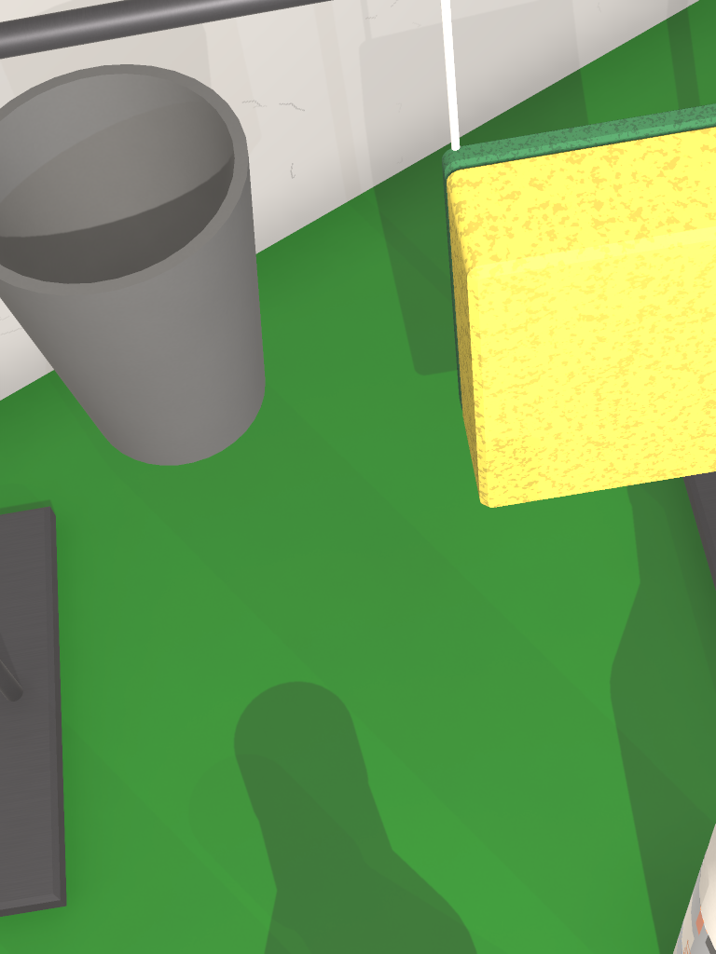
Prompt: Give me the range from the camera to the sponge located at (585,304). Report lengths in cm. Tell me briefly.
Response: Depth: 33.1cm.

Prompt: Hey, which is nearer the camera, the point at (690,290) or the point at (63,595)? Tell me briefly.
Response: Looks like the point at (690,290).

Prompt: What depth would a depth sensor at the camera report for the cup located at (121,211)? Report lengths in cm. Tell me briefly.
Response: About 36.3cm.

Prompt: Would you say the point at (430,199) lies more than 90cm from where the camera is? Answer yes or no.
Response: No

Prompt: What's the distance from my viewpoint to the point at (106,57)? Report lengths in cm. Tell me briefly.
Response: About 53.6cm.

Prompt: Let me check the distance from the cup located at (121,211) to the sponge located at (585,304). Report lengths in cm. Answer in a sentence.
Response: That's roughly 11.7cm.

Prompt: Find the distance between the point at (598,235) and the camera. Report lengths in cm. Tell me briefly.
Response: 31.9cm.

